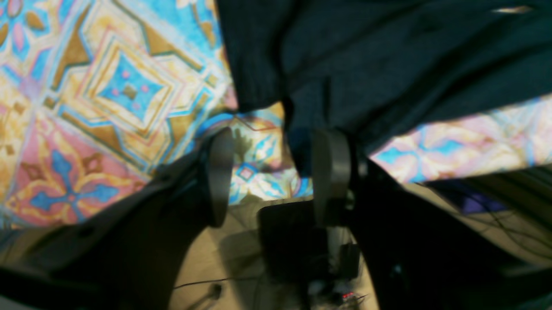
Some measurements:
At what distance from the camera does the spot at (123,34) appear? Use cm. Looks like 13 cm.
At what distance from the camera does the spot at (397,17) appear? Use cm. Looks like 13 cm.
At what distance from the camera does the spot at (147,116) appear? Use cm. Looks like 15 cm.
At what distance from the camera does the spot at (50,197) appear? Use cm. Looks like 16 cm.
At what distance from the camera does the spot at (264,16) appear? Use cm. Looks like 14 cm.
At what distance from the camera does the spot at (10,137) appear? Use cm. Looks like 15 cm.
